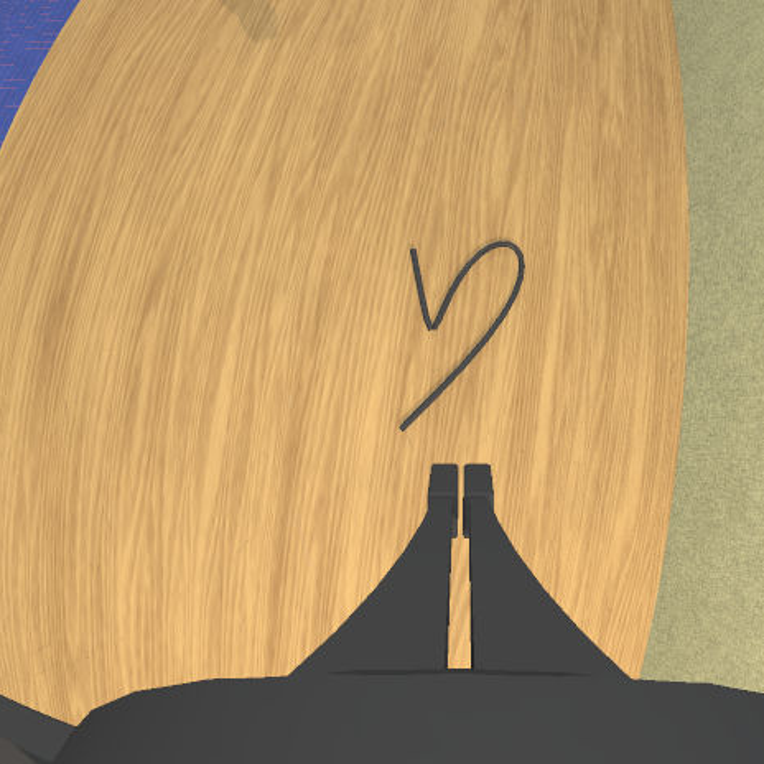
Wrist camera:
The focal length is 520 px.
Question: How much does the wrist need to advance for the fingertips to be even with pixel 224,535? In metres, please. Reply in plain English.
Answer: Counting only the direction the gripper points, pixel 224,535 is ahead of the jaw tips by 0.134 metres.

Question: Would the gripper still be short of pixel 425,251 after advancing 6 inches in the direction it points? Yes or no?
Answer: Yes.

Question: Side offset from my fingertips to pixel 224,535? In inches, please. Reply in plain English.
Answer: Seen from the wrist camera, pixel 224,535 is offset from the fingertips by 5.5 inches left.

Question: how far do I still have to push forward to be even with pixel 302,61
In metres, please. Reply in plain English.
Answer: The gripper's remaining advance to be level with pixel 302,61 is 0.257 metres.

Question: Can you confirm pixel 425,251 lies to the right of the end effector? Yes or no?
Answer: No.

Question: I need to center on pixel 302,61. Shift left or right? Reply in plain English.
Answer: From the hand's current position, pixel 302,61 is to the left.

